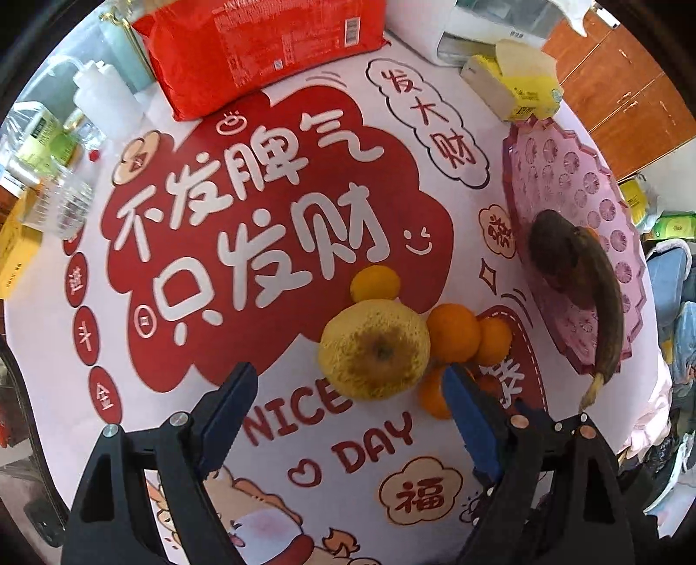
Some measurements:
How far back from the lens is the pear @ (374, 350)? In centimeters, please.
14.7

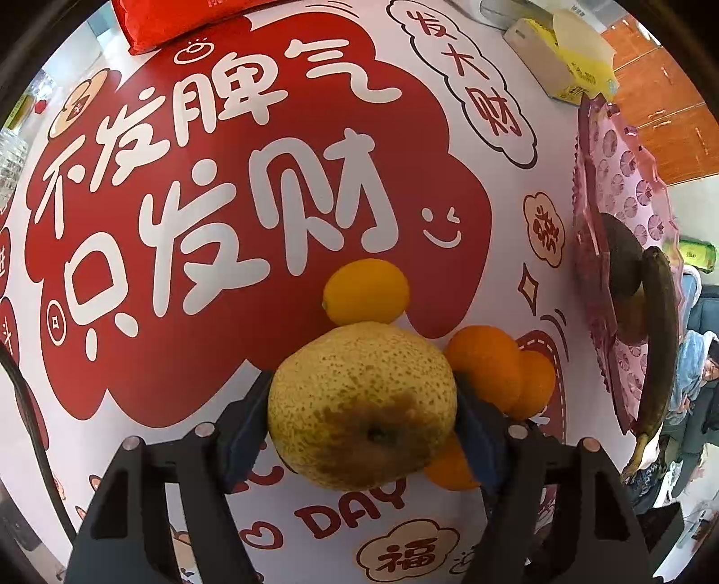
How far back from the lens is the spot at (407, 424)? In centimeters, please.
7.6

